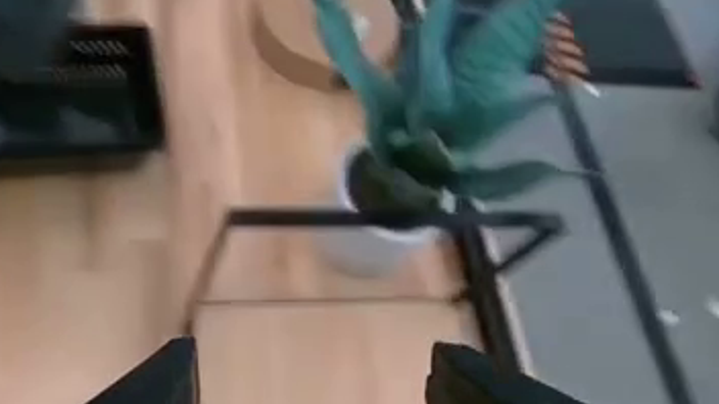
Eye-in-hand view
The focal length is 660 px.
Of the point at x=701, y=211 and the point at x=215, y=284, which has the smaller depth?
Options: the point at x=215, y=284 | the point at x=701, y=211
the point at x=215, y=284
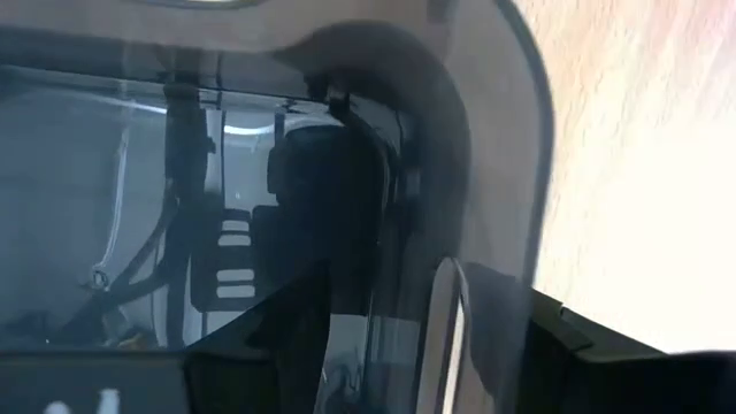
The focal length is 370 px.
Of the point at x=61, y=320 and the point at x=536, y=396, which has the smaller depth?
Options: the point at x=61, y=320 | the point at x=536, y=396
the point at x=536, y=396
